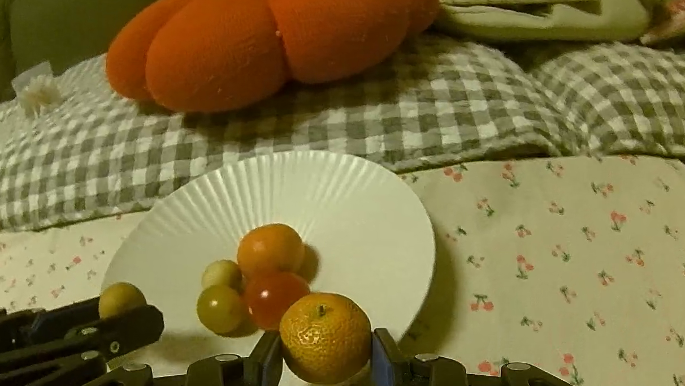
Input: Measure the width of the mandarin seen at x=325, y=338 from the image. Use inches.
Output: Around 1.1 inches across.
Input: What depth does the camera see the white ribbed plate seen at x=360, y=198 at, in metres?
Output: 0.277 metres, roughly.
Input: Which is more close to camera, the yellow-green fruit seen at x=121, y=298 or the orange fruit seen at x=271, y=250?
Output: Closer: the yellow-green fruit
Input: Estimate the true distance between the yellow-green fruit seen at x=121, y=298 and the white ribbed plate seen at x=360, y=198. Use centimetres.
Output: About 16.2 centimetres, straight-line.
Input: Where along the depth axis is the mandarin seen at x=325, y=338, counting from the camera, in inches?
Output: 5.0 inches.
